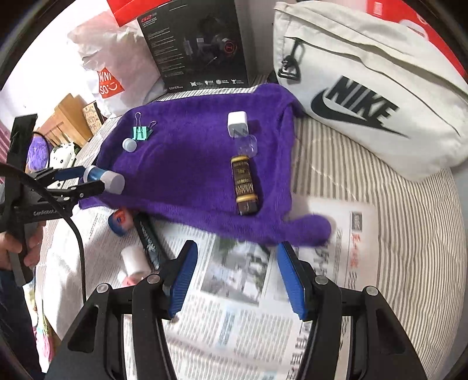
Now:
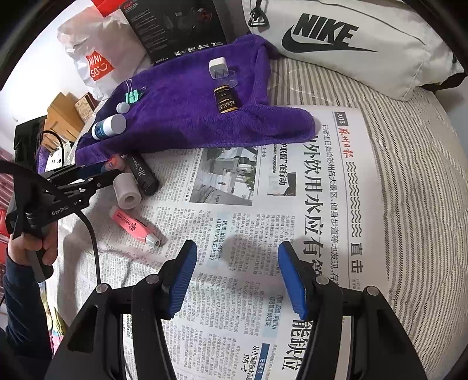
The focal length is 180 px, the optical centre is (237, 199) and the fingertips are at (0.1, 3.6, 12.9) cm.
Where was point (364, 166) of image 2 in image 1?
[364, 277]
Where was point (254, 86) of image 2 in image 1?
[277, 174]
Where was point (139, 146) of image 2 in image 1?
[145, 211]
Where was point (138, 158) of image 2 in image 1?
[147, 223]
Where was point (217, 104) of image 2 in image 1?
[234, 181]
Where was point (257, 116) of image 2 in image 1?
[278, 230]
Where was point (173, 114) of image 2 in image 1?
[184, 181]
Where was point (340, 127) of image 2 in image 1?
[353, 232]
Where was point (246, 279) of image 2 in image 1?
[247, 362]
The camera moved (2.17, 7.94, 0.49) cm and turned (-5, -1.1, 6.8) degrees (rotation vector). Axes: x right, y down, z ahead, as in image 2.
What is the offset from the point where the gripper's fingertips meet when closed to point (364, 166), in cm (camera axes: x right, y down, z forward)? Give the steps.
Same point in image 1: (364, 277)
Lens distortion: too large to triangulate
Estimated depth ≈ 13.3 cm
Right of the camera ≈ 11.6 cm
Down from the camera ≈ -2.9 cm
From the fingertips = (right, down, depth) − fingertips = (11.6, -2.9, 13.3) − (0.1, 3.6, 12.9) = (11.5, -6.5, 0.4) cm
Between the fingers? no
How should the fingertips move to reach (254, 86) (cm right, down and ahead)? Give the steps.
Same point in image 1: (277, 174)
Lens distortion: too large to triangulate
Estimated depth ≈ 16.4 cm
Right of the camera ≈ 1.8 cm
Down from the camera ≈ -11.9 cm
From the fingertips = (right, down, depth) − fingertips = (1.8, -11.9, 16.4) − (0.1, 3.6, 12.9) = (1.7, -15.5, 3.5) cm
Between the fingers? no
